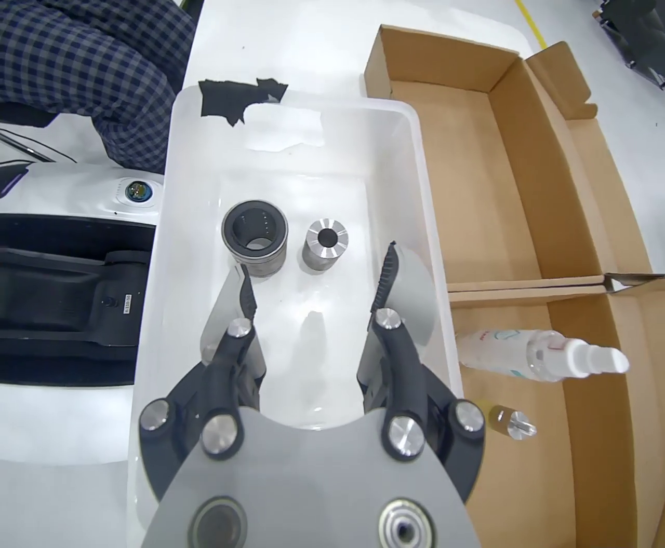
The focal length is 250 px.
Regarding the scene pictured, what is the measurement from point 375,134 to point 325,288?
0.159 m

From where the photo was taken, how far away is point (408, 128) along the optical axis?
0.209 metres

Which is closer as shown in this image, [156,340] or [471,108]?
[156,340]

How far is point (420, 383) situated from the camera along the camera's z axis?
0.228ft

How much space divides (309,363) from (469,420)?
0.189m

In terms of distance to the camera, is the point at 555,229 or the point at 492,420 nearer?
the point at 492,420

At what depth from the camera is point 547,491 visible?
0.236 meters

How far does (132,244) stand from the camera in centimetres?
51.9

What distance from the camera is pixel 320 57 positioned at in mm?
337

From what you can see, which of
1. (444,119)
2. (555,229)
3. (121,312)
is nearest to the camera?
(555,229)

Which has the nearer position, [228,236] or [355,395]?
[228,236]

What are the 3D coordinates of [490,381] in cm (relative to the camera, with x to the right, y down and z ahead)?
(17.8, 12.7, 25.6)

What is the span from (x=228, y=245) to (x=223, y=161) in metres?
0.126

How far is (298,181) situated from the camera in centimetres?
28.2

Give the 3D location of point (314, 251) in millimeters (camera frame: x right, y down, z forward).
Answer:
(-10, -10, 213)

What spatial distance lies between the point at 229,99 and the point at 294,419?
0.279 meters

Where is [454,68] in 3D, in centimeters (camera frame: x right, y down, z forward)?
(18.1, -27.1, 32.7)

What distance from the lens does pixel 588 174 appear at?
38.1cm

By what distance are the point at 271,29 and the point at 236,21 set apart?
52 millimetres

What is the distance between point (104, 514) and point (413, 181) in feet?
2.353

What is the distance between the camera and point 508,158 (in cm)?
33.6

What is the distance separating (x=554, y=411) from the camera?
258mm

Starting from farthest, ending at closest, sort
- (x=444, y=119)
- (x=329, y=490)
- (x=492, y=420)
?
1. (x=444, y=119)
2. (x=492, y=420)
3. (x=329, y=490)
